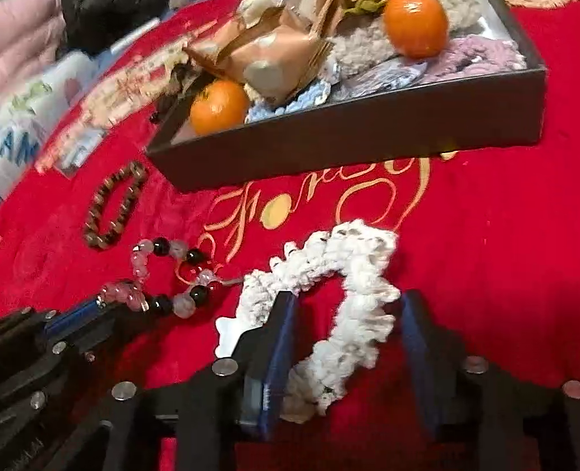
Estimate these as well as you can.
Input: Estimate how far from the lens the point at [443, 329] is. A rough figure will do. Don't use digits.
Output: Nine centimetres
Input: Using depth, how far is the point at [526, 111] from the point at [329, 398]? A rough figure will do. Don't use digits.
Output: Thirteen centimetres
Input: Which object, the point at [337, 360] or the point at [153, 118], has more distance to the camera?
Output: The point at [153, 118]
